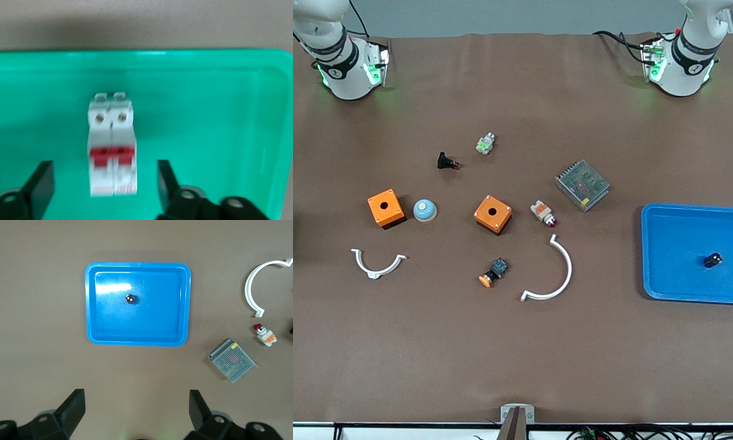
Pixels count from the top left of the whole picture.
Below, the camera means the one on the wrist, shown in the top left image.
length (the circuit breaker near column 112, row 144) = 8cm.
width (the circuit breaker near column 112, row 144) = 4cm.
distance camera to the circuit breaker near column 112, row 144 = 17cm.
